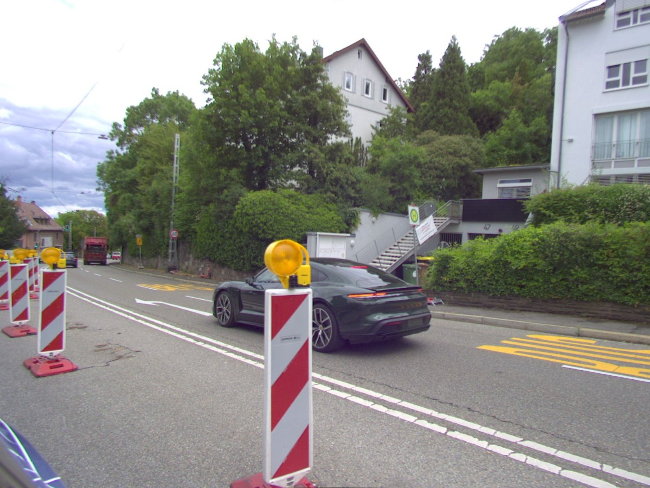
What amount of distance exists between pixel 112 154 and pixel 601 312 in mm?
54899

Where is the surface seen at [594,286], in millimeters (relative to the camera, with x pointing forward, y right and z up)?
(9019, 6150, -937)

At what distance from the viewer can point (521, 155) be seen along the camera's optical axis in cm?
3158

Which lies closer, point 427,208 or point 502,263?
point 502,263

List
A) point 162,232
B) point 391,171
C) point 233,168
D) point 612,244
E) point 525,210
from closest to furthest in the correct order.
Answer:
point 612,244 → point 525,210 → point 233,168 → point 391,171 → point 162,232

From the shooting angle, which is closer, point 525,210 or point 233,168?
point 525,210

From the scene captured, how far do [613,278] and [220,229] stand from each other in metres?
17.0

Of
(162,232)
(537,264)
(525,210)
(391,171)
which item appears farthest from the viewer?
(162,232)

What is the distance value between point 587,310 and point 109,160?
5499cm

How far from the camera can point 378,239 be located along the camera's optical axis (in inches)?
822

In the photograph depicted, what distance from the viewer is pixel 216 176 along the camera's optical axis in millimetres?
23189

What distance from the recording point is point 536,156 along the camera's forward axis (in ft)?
115

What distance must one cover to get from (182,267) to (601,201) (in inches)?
944

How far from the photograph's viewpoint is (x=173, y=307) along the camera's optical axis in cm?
1158

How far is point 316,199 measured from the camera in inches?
772

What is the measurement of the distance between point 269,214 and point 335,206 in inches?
153

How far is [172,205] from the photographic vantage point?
2888 centimetres

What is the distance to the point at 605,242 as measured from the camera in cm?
890

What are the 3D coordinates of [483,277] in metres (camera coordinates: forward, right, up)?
(10.87, 4.32, -0.89)

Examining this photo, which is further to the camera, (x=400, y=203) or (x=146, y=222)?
(x=146, y=222)

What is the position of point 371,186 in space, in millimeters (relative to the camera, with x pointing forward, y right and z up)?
(19991, 2319, 2758)

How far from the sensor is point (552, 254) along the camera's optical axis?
9.67 meters

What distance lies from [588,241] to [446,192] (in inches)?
653
